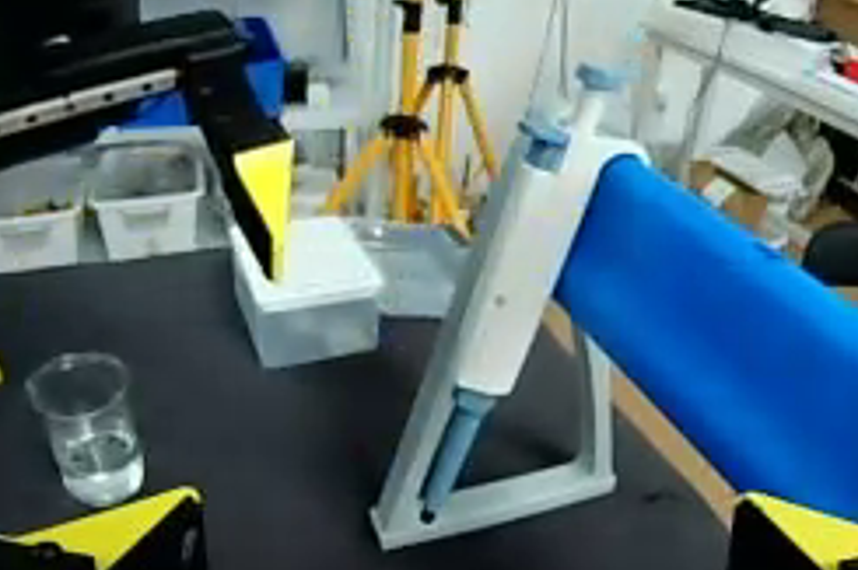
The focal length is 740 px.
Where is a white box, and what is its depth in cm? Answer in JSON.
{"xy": [313, 316], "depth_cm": 56.6}
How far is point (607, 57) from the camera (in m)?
2.80
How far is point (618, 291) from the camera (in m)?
0.28
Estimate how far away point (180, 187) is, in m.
2.05
